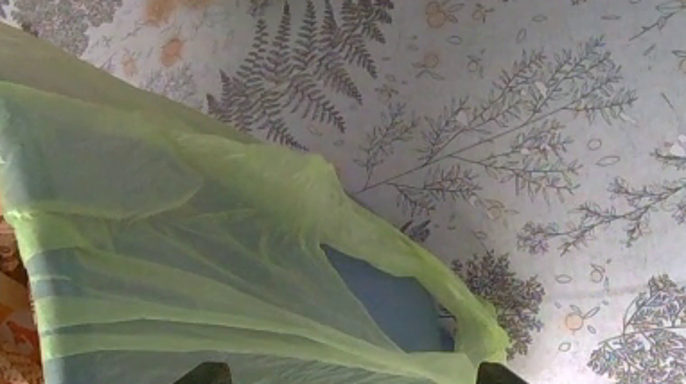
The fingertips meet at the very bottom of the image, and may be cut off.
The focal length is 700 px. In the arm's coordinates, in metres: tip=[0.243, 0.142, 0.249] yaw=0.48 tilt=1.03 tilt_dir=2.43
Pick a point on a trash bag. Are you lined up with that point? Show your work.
Trash bag: pixel (173, 232)
Where the gripper would land if it went straight down: (600, 337)
Offset right in the picture ≈ -0.058 m
Offset up in the picture ≈ 0.036 m
Picture right, in the arm's axes = (cos(yaw), sin(yaw)) = (cos(0.48), sin(0.48)) = (0.887, 0.462)
Picture up, in the arm's axes = (-sin(yaw), cos(yaw)) = (-0.462, 0.887)
Move = offset right · picture right + offset up · picture up = -0.058 · (0.887, 0.462) + 0.036 · (-0.462, 0.887) = (-0.068, 0.005) m
New position = tip + move = (0.243, 0.142) + (-0.068, 0.005) = (0.175, 0.147) m
Length of the move = √((-0.068)² + 0.005²) = 0.068 m
Lined up (within 0.02 m)? 0.068 ≥ 0.02, so no
